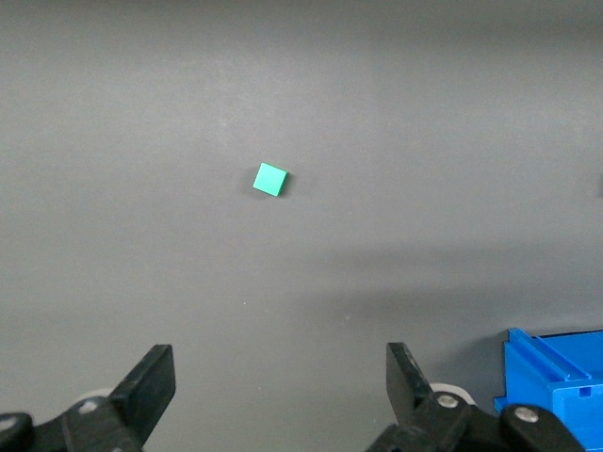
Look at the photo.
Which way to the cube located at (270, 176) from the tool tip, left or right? left
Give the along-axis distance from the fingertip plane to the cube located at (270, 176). 35 cm
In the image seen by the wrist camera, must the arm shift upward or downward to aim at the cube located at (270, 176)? up
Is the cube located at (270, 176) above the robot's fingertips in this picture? yes
